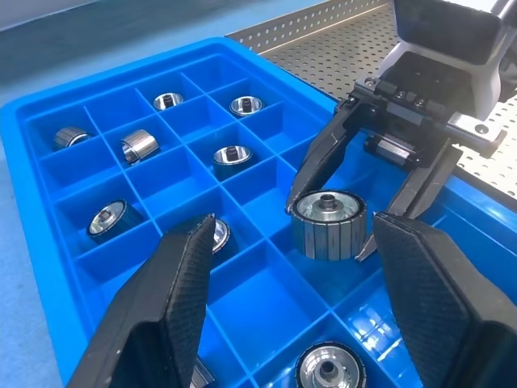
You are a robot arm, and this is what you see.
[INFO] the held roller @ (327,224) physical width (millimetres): 34
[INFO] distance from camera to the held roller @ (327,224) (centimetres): 14.6
